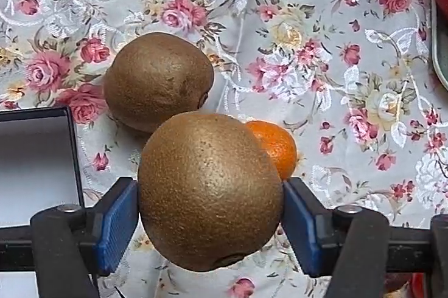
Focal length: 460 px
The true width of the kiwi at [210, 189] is 0.043 m.
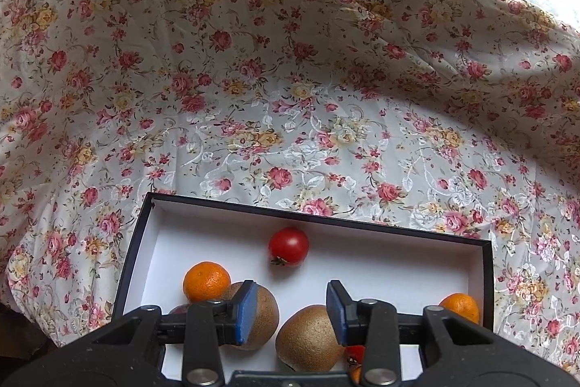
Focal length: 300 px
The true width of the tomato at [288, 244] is 0.033 m.
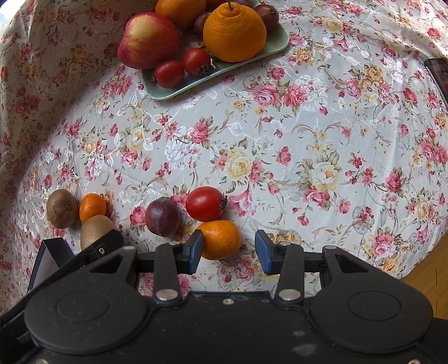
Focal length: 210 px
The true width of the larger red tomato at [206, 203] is 0.033 m.
